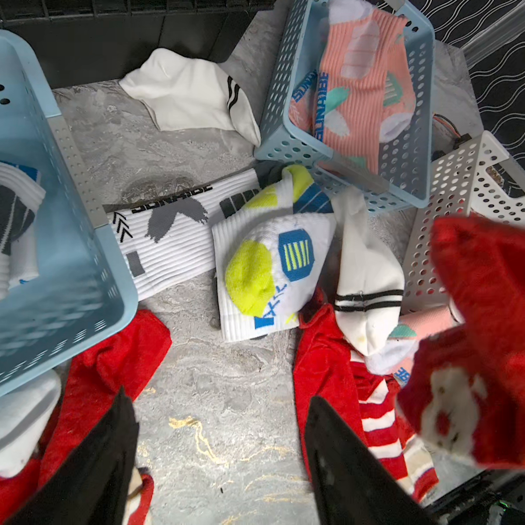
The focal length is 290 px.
(1) the move, not forward, that aims the claw at the salmon sock at (364,33)?
Solution: I'd say 17.3 centimetres to the right and 14.6 centimetres up.
(2) the move, not forward, that aims the claw at the white sock at (189,93)?
Solution: I'd say 3.8 centimetres to the left and 8.5 centimetres up.
(3) How much more must the gripper move forward for its fingers to be level with the salmon sock at (364,33)?
Solution: About 36.7 centimetres.
